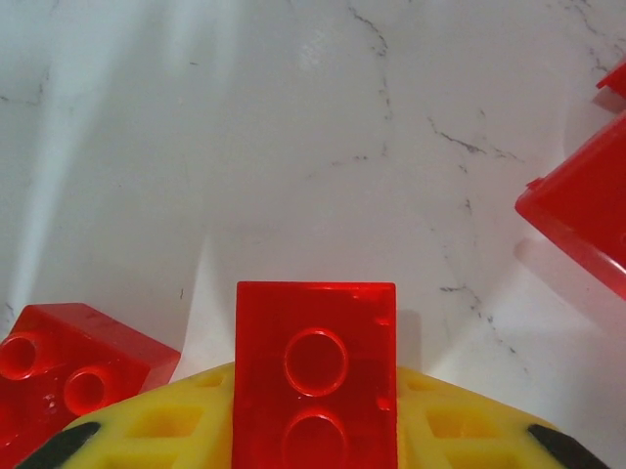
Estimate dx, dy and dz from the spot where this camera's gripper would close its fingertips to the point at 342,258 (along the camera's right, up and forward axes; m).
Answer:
(0.007, 0.031, 0.008)

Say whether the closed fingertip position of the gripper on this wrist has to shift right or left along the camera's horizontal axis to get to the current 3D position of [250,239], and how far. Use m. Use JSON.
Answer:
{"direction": "left", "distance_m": 0.017}

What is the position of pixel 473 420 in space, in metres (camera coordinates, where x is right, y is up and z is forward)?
(0.030, -0.034, 0.070)

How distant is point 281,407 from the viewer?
7.1 centimetres

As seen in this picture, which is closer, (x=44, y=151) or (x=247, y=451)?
(x=247, y=451)

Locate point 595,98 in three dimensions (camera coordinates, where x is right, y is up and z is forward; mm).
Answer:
(78, 39, 105)

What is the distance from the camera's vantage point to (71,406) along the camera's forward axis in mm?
75

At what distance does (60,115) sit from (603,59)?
155mm

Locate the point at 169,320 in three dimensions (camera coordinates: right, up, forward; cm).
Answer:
(-3.7, -2.2, 10.0)

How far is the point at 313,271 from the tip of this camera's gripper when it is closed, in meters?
0.028

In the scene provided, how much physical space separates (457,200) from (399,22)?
55 mm

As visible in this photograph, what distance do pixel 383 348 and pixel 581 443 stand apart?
0.206 feet

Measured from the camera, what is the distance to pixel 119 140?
0.108m

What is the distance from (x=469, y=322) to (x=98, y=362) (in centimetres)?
8.6

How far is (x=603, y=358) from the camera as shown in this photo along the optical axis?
0.095 meters

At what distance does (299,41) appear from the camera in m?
0.111

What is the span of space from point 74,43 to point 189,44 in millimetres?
34

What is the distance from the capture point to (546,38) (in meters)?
0.108

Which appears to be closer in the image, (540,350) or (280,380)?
(280,380)

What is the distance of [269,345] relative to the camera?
73 mm

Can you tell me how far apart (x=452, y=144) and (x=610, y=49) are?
53 mm

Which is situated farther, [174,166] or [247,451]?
[174,166]

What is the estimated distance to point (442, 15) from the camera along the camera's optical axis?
110 mm

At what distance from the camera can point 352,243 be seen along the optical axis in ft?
0.333

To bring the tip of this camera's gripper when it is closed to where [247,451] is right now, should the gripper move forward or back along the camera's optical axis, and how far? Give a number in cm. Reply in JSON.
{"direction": "back", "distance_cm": 2.2}
